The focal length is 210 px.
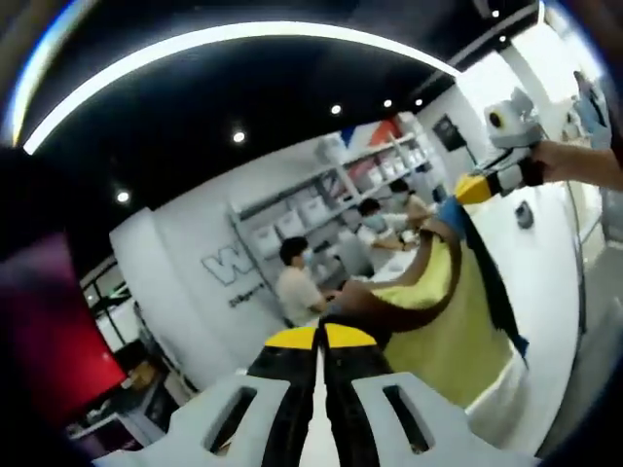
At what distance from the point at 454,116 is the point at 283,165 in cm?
457.1

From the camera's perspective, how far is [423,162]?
12.118ft

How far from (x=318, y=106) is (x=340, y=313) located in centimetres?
349.8

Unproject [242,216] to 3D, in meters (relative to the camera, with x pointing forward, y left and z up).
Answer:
(2.459, 0.908, 0.214)

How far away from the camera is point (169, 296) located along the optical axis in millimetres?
1939

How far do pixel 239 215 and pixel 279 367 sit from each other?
2428mm

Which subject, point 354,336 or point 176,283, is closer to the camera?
point 354,336

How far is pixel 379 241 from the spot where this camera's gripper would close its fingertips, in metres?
1.603

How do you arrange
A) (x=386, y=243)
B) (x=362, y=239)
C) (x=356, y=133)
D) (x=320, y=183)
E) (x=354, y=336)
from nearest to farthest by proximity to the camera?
1. (x=354, y=336)
2. (x=386, y=243)
3. (x=362, y=239)
4. (x=320, y=183)
5. (x=356, y=133)

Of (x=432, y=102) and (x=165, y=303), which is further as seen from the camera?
(x=432, y=102)

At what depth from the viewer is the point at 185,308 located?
6.542ft

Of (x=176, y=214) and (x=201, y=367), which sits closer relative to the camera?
(x=201, y=367)

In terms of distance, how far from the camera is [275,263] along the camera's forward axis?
2.785 metres

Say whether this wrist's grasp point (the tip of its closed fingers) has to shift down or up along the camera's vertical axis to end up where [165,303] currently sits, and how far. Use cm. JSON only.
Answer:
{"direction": "down", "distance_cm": 77.4}

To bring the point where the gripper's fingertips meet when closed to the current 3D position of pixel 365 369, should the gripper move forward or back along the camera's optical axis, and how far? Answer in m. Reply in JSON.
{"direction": "back", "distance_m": 0.059}

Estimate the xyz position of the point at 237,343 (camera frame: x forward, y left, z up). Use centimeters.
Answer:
(230.5, 103.7, -144.6)

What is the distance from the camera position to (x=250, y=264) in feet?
8.741

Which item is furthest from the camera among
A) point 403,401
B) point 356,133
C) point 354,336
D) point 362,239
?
point 356,133

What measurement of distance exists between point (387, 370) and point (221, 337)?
2812mm

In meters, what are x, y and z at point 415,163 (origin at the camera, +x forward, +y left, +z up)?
(3.513, -1.908, 1.345)

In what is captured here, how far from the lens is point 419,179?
11.436ft

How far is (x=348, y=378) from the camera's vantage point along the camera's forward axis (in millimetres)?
61

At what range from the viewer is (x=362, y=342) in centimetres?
8.7

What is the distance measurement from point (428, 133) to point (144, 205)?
21.138ft

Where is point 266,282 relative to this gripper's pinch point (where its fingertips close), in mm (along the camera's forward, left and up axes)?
(2536, 662, -601)

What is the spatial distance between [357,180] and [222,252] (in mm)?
2332

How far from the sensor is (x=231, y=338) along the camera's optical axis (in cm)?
229.4
